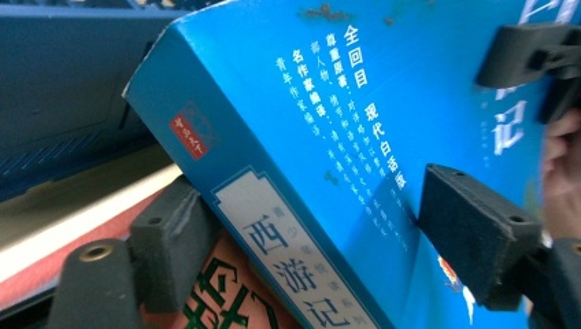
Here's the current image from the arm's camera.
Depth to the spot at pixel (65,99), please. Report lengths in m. 0.119m
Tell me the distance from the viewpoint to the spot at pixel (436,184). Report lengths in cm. 8.7cm
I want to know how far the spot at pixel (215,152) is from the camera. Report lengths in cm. 7.0cm
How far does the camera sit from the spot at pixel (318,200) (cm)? 8.3cm
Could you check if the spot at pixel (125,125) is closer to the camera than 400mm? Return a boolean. true
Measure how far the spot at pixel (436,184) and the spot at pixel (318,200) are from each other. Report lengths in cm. 3.5cm
